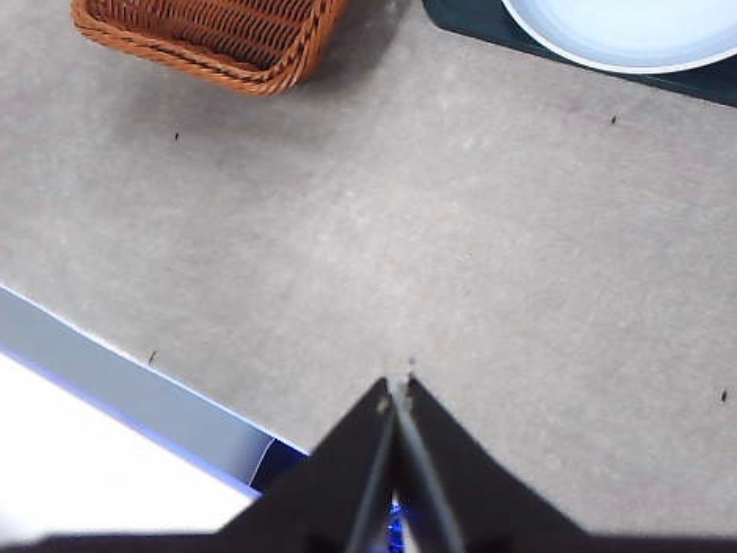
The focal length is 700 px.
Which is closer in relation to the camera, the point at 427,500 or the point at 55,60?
the point at 427,500

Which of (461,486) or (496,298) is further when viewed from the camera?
(496,298)

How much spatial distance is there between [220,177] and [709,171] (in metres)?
0.311

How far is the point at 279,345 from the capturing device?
451 millimetres

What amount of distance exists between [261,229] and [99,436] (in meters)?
0.226

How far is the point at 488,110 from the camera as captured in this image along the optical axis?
1.429 ft

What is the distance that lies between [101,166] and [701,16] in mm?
415

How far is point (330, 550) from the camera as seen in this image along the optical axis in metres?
0.071

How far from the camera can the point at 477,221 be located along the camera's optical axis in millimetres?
423

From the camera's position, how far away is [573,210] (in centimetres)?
40.5

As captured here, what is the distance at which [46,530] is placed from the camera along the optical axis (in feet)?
1.756

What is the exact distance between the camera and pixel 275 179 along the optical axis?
47.8 cm

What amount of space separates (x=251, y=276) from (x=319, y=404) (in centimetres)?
9.8

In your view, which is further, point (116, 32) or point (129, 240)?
point (129, 240)

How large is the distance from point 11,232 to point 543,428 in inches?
16.24

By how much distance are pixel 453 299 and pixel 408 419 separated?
31.1cm

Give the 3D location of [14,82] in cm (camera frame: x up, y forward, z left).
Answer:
(15.6, 57.7, 28.2)

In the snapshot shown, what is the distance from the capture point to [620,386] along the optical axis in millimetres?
377

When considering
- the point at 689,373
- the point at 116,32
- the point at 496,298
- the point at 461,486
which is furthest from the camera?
the point at 116,32

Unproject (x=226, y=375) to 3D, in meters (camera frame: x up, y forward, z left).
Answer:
(-0.063, 0.459, 0.091)

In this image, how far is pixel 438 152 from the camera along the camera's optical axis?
0.442 metres

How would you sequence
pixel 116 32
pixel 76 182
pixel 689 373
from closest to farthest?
pixel 689 373
pixel 116 32
pixel 76 182

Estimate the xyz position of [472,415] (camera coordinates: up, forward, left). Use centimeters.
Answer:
(-7.9, 40.1, -5.9)
